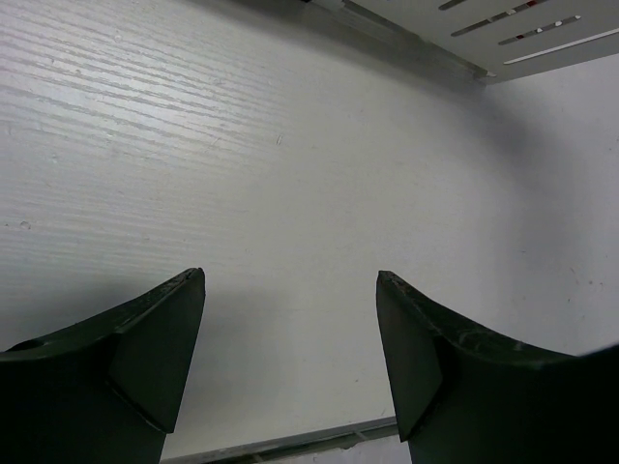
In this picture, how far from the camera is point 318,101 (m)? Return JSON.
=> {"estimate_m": 0.250}
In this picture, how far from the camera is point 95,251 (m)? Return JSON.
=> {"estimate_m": 0.194}
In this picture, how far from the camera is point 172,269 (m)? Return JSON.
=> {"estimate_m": 0.215}
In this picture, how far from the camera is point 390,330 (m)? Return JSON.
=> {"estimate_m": 0.124}
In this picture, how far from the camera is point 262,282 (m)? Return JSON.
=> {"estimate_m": 0.245}
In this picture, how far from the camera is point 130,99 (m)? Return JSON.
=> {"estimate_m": 0.194}
